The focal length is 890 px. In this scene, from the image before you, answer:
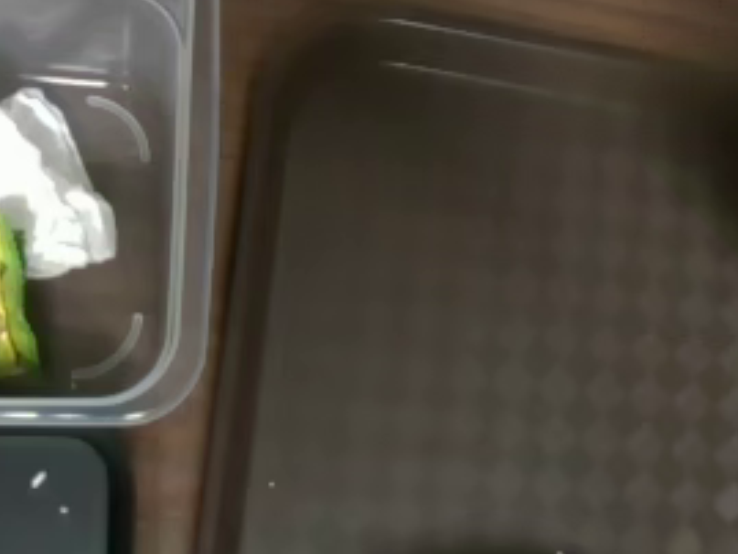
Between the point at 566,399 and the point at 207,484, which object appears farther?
the point at 566,399

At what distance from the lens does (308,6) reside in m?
0.340

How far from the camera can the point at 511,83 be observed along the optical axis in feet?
1.152

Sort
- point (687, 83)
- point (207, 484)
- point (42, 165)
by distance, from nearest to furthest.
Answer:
point (42, 165)
point (207, 484)
point (687, 83)

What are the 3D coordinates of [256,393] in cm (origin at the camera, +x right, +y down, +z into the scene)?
(-4.0, 4.1, 30.9)

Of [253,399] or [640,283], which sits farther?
[640,283]

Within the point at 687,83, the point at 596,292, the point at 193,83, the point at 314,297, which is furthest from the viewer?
the point at 687,83

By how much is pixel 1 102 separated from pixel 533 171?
0.197 meters

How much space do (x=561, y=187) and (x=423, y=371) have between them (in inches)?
3.54

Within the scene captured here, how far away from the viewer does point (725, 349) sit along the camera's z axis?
1.152 ft

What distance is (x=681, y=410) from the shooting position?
343mm

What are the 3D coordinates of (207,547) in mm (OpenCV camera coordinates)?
(-55, 91, 295)

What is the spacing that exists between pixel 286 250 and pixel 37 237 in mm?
89

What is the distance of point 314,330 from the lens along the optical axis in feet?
1.042

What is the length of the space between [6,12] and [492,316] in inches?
7.67

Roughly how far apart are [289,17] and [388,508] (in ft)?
0.605

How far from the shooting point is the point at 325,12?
1.118 ft

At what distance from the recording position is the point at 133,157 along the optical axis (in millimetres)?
312

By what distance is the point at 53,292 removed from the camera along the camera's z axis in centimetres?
29.8

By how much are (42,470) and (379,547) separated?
0.387 ft

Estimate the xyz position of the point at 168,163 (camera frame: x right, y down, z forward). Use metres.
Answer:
(-0.071, -0.040, 0.309)

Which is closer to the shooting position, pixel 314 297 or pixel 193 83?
pixel 193 83

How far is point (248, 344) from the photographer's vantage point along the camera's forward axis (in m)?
0.310
